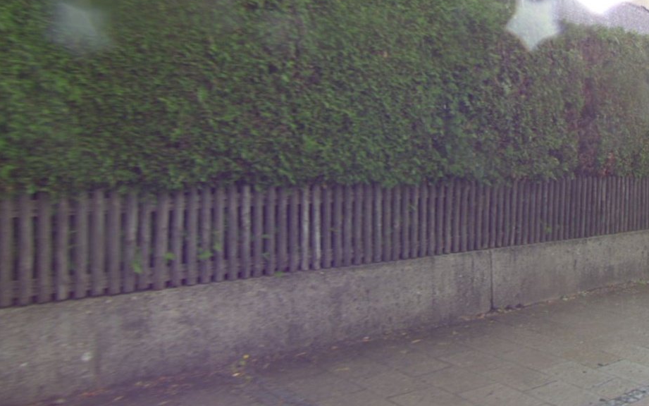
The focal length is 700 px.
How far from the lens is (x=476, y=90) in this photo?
5417 mm

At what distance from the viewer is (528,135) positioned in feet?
19.2

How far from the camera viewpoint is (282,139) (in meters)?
4.48

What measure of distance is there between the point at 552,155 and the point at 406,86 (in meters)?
1.83

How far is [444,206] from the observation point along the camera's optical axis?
5445mm

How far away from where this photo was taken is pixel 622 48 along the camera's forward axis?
6823 mm

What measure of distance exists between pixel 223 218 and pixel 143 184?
0.61 metres

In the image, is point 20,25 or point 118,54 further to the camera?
point 118,54

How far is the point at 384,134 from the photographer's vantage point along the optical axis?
16.2 ft

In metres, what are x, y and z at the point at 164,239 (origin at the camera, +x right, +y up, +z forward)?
(-0.91, -0.20, 4.18)

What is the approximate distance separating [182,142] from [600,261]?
4500 millimetres

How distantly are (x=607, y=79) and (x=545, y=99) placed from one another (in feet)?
3.56

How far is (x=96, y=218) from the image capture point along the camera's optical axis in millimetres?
3947

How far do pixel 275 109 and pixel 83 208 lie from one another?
1254 millimetres

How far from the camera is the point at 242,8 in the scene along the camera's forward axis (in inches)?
166

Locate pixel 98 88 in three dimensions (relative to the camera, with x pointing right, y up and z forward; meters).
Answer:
(-1.17, 0.58, 3.78)

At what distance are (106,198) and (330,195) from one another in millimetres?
1505

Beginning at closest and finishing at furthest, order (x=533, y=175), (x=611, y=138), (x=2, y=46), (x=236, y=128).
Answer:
(x=2, y=46) → (x=236, y=128) → (x=533, y=175) → (x=611, y=138)

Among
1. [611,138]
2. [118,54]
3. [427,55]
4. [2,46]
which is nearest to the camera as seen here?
[2,46]

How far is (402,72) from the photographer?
5.01m

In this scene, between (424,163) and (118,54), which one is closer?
(118,54)

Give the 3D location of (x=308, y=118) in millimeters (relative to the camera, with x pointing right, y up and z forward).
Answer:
(-100, 537, 4594)

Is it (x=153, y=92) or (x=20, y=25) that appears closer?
(x=20, y=25)
